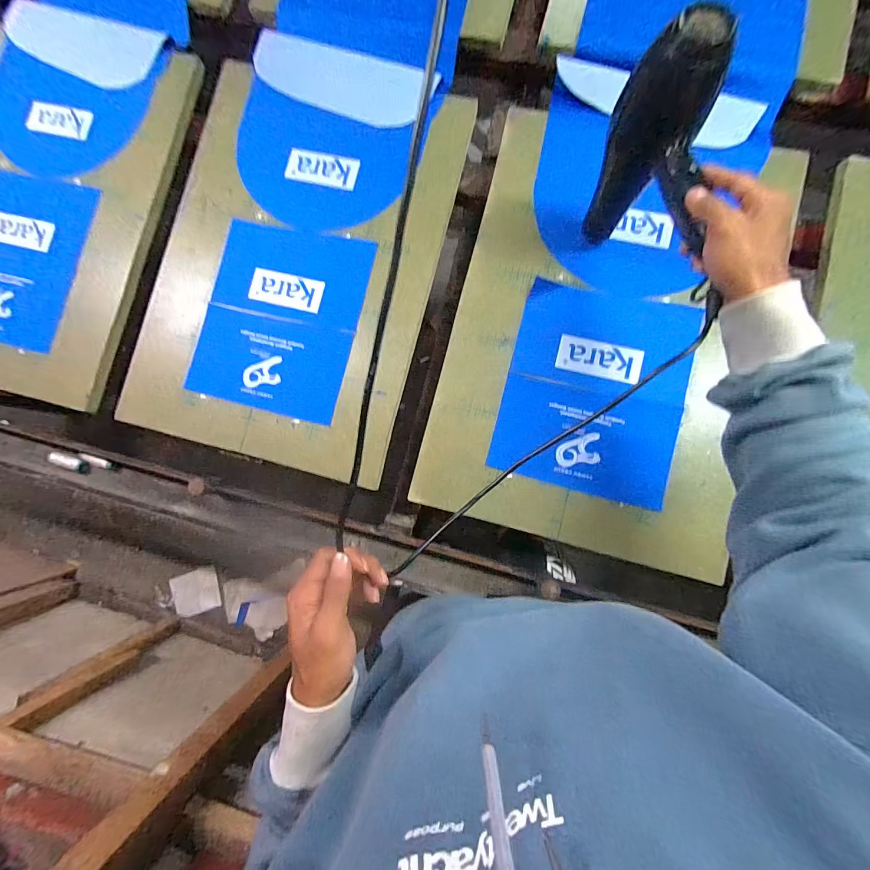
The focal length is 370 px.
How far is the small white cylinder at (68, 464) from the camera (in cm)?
60.1
